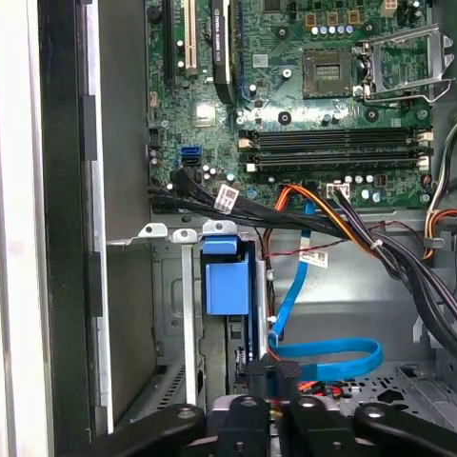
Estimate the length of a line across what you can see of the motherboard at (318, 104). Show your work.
Physical span ~ 24.4 cm
Opposite edges: (148, 104), (428, 104)
Span in pixels = 428 - 148 = 280 px
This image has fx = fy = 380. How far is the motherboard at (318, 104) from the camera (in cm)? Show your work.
Distance = focal length * physical span / span in pixels = 380 * 24.4 / 280 = 33.1 cm
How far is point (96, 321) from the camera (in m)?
0.185
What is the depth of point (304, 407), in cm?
11.2
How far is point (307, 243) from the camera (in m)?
0.284
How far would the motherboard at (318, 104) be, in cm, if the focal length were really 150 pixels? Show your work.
Distance = focal length * physical span / span in pixels = 150 * 24.4 / 280 = 13.1 cm
